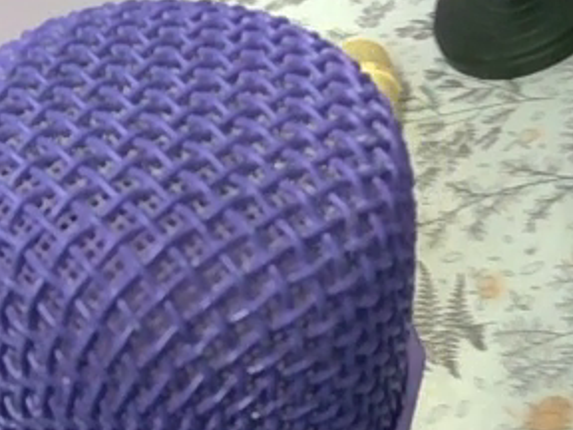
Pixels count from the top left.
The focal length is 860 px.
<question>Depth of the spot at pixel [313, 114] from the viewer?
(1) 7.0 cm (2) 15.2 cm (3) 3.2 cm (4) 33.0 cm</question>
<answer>(1) 7.0 cm</answer>
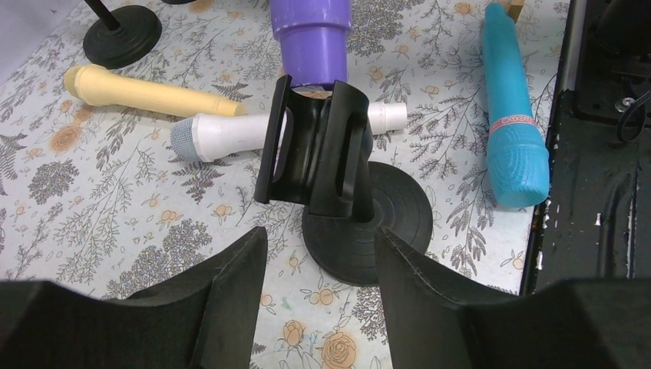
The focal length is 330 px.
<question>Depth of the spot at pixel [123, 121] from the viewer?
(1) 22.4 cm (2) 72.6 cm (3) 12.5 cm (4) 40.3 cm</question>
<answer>(4) 40.3 cm</answer>
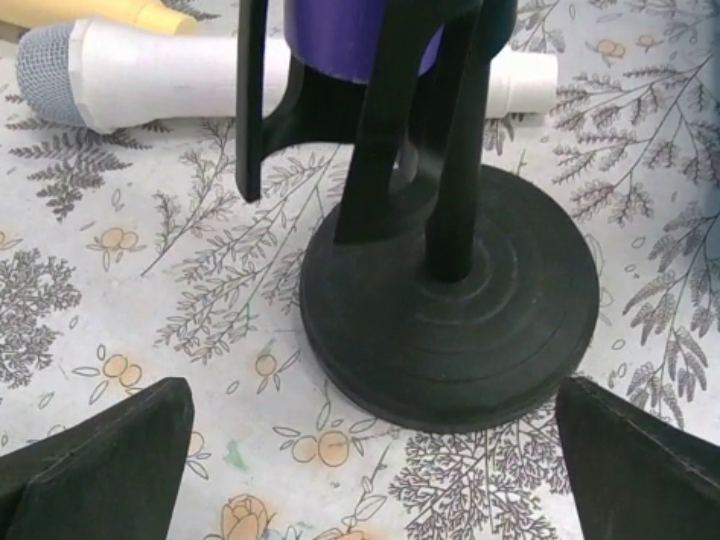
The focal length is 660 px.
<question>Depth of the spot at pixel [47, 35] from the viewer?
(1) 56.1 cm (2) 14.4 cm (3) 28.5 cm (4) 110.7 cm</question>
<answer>(3) 28.5 cm</answer>
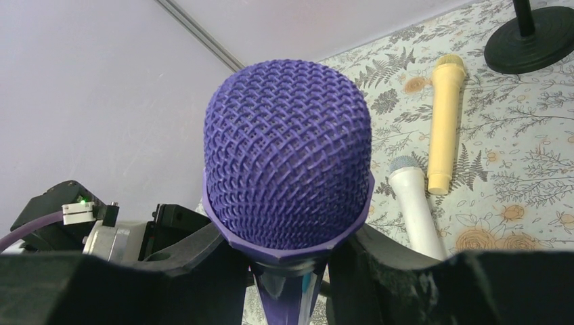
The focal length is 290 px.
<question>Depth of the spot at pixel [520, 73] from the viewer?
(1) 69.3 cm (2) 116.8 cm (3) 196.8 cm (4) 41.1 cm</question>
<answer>(4) 41.1 cm</answer>
